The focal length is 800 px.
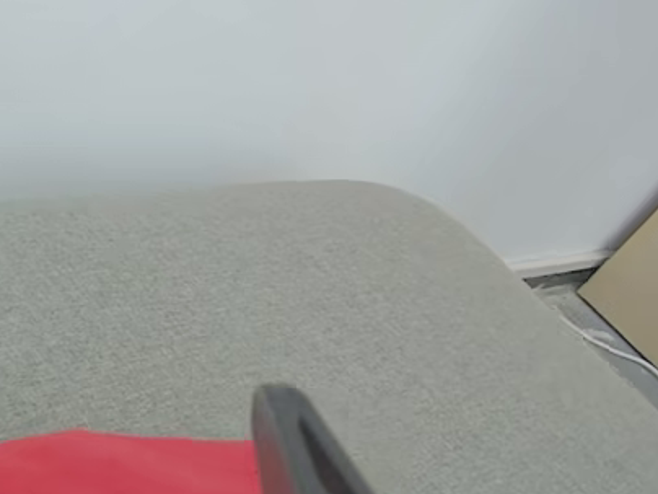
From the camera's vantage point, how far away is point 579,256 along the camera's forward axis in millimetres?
1376

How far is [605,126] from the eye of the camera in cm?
107.4

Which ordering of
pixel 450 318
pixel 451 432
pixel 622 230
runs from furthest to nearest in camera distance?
1. pixel 622 230
2. pixel 450 318
3. pixel 451 432

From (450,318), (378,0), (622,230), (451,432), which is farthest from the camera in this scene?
(622,230)

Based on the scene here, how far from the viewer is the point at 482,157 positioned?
3.073ft

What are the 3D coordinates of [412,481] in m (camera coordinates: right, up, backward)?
(0.033, -0.096, -0.342)

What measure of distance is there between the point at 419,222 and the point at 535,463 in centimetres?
22.2

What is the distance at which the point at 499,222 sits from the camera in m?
1.082

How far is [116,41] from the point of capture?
0.502m

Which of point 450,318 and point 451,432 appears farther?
point 450,318

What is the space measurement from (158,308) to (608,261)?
47.85 inches

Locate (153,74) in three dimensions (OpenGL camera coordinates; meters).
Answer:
(-0.116, 0.117, -0.540)

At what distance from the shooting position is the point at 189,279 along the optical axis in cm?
38.0

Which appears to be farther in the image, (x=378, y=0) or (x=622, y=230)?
(x=622, y=230)

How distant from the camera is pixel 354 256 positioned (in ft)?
1.597

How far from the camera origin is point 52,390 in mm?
274

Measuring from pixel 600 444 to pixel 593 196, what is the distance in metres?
0.803

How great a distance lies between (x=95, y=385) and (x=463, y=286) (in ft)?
0.953

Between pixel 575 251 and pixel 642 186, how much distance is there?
124mm

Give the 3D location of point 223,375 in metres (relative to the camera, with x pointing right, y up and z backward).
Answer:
(-0.043, -0.053, -0.332)

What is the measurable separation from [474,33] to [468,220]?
0.308m

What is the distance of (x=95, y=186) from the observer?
0.572 meters
